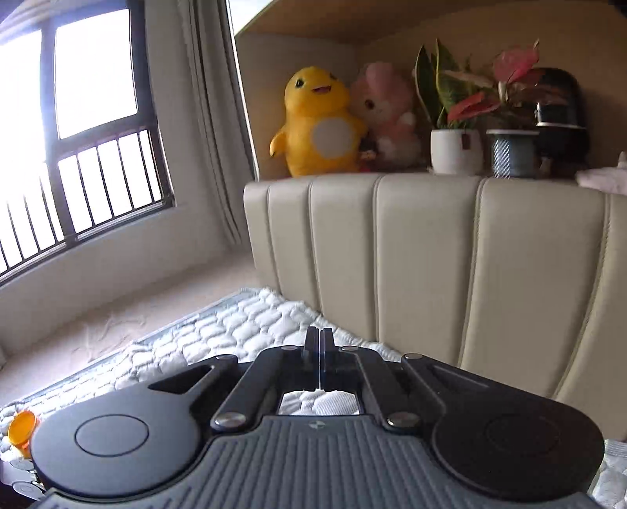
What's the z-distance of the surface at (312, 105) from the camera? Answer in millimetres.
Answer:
Approximately 783 mm.
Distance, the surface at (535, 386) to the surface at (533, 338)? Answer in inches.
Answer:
That's roughly 3.5 in.
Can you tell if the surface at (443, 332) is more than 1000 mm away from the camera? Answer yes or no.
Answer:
no
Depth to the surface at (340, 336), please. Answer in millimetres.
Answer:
Close to 651 mm.
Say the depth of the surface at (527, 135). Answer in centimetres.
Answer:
36.9 cm.
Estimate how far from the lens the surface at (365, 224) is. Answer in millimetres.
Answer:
I'd estimate 527 mm.
